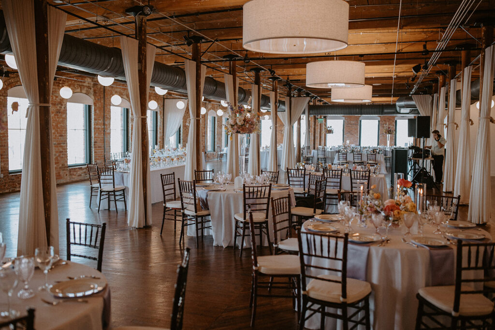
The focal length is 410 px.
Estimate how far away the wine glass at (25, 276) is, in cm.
226.0
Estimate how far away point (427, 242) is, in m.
3.354
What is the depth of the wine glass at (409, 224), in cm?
351.3
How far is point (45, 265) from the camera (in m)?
2.492
